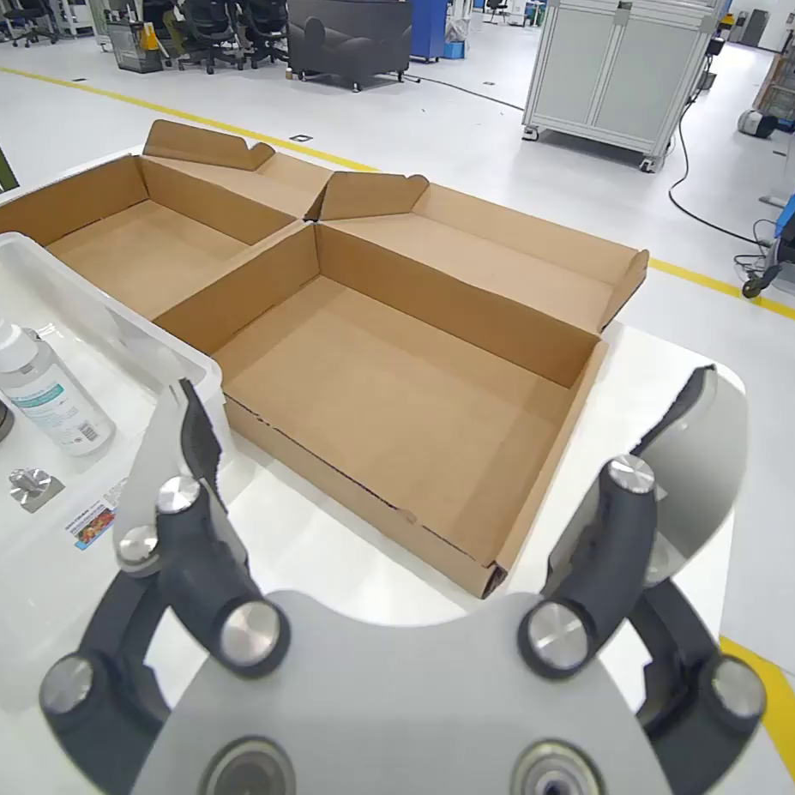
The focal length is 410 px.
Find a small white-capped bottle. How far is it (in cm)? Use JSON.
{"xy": [30, 374], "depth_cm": 25.3}
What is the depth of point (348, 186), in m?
0.468
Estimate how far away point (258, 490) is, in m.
0.304
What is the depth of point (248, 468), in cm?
31.5
